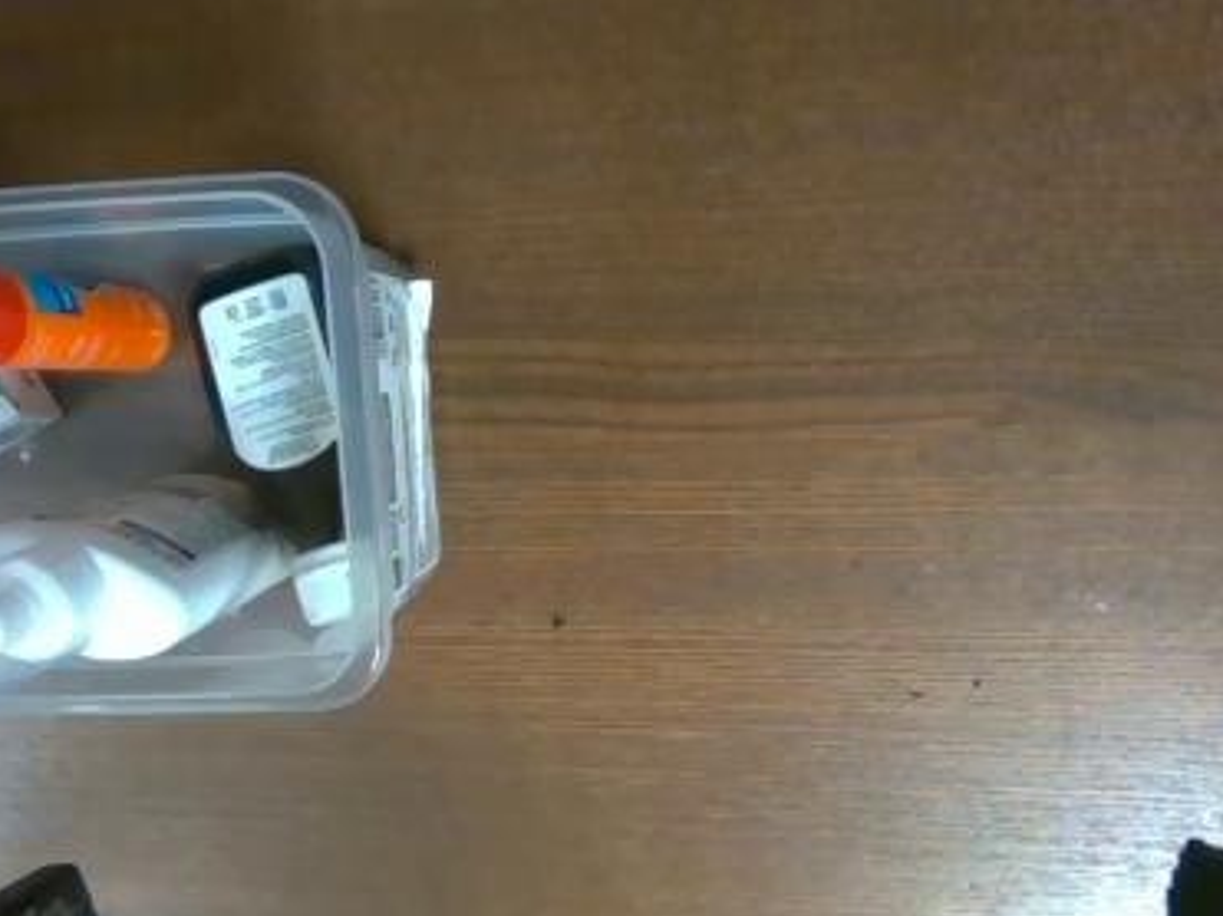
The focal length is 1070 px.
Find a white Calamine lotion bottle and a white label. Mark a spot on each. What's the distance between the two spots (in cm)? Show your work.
White Calamine lotion bottle: pixel (97, 584), depth ~ 26.8 cm
White label: pixel (258, 324), depth ~ 31.6 cm
Difference in the image plane ~ 7.9 cm
Depth difference = 31.6 - 26.8 = 4.8 cm
Straight-line distance = sqrt(difference in the image plane**2 + depth difference**2) = sqrt(7.9**2 + 4.8**2) = 9.2 cm
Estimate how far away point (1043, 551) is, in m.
0.338
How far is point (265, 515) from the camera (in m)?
0.340
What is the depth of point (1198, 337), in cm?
32.2
